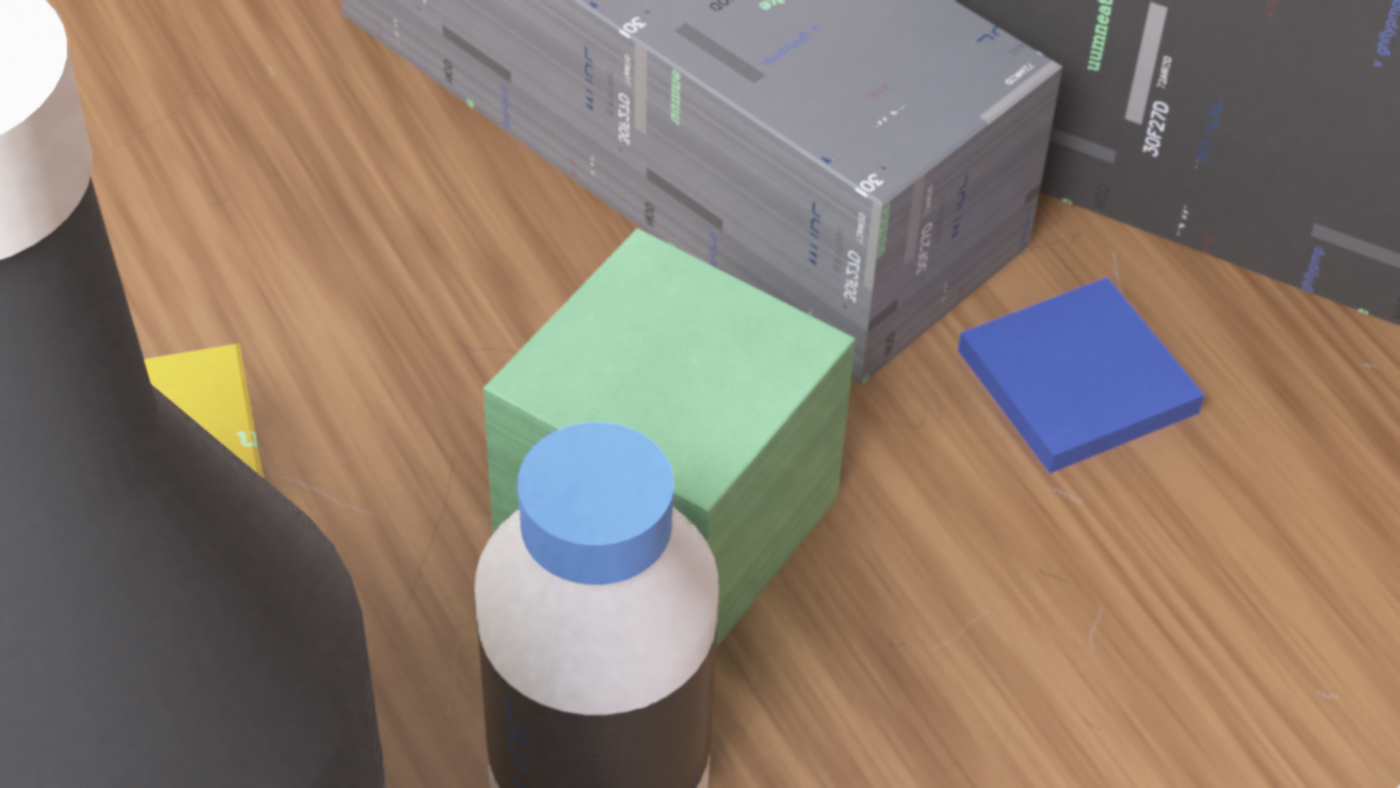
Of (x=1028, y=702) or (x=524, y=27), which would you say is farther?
(x=524, y=27)

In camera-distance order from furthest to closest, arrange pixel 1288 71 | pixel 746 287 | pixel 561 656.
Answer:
pixel 1288 71, pixel 746 287, pixel 561 656

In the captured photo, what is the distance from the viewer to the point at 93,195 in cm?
28.1

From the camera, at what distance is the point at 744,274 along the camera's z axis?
0.641 m

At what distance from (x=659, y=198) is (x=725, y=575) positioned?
13.1 centimetres

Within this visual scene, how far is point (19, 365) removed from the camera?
0.921 ft

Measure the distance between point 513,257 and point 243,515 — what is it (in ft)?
1.094

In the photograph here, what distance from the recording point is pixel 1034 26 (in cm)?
63.7

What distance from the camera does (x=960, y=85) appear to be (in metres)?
0.607

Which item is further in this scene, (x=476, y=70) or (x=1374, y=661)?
(x=476, y=70)

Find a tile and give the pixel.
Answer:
(1079, 374)

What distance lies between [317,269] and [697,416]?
15.3 cm

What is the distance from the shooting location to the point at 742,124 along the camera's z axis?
1.978 ft

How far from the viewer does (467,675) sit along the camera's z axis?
57.2 centimetres

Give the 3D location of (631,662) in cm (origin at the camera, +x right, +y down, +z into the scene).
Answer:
(-1.3, 5.3, 48.2)

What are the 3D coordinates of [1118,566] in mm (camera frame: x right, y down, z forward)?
(102, 42, 597)

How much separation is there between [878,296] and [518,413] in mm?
108

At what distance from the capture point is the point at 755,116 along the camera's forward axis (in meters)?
0.598
